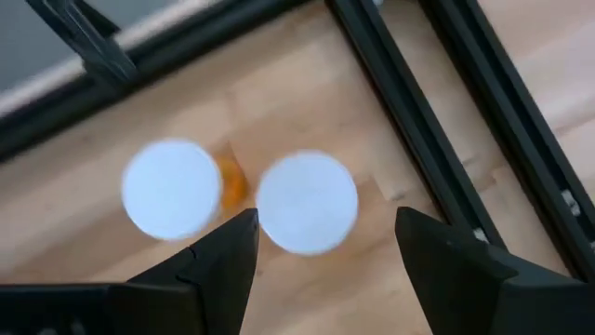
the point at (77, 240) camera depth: 20.4 cm
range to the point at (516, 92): 17.8 cm
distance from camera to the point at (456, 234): 8.1 cm
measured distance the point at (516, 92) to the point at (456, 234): 14.4 cm
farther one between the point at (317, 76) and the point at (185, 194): the point at (317, 76)
